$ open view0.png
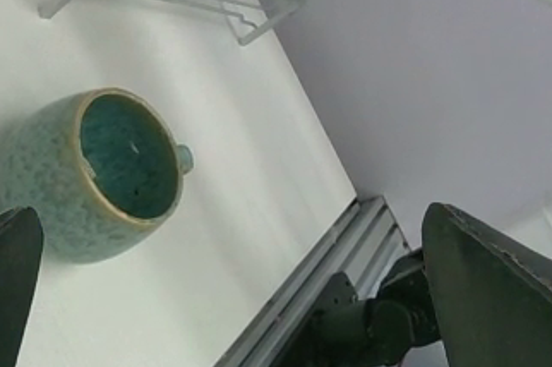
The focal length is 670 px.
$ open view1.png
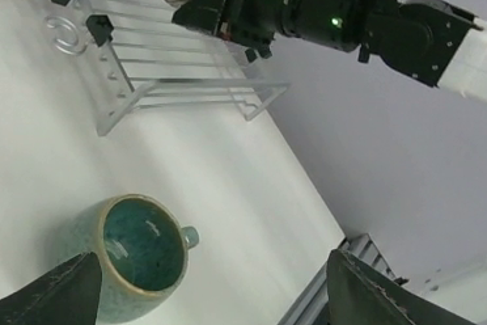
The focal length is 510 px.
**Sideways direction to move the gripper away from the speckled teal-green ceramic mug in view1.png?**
Right.

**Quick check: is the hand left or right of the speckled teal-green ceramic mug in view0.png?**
Right.

